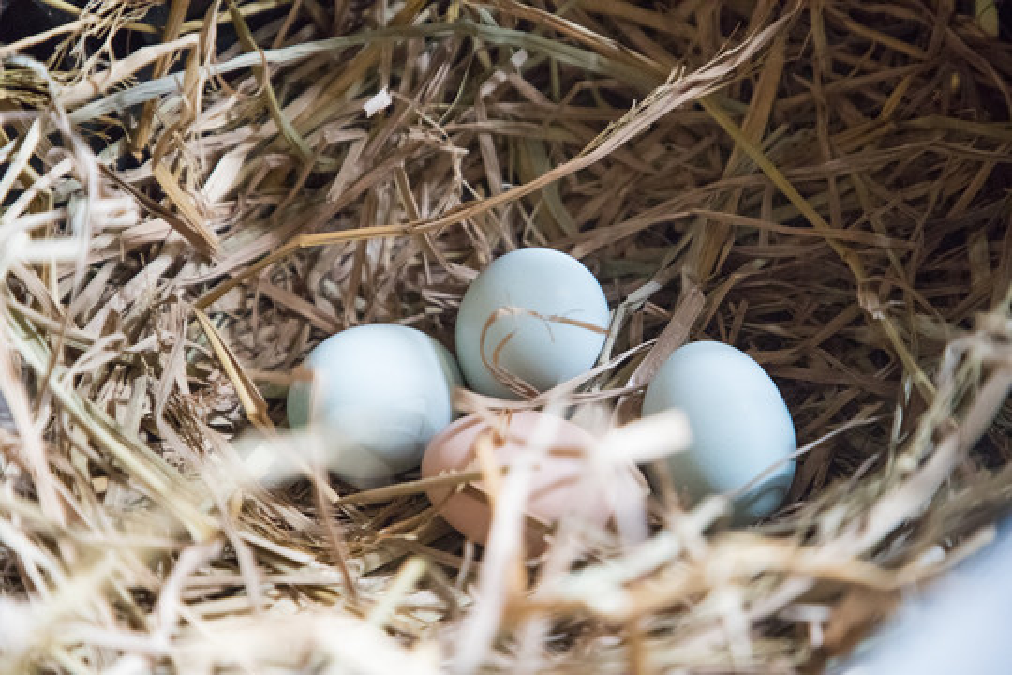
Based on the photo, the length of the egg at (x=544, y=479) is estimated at 2.2 inches.
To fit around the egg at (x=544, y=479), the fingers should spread 1.4 inches.
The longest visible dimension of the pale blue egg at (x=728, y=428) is 1.9 inches.
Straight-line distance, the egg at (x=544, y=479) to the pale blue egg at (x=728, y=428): 2.0 inches.
